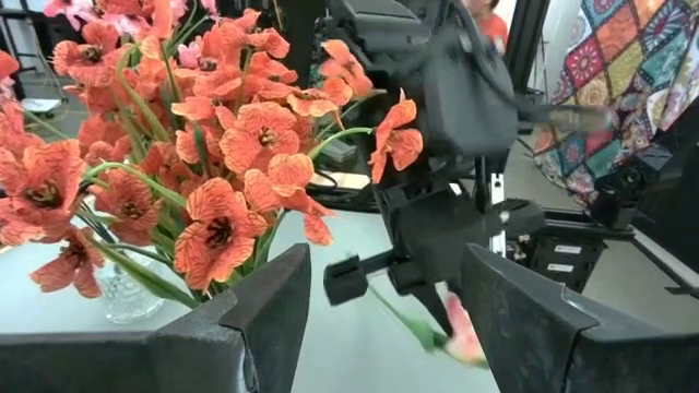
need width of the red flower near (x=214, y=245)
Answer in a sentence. Width-wise, the red flower near (x=214, y=245) comes in at 1.2 inches.
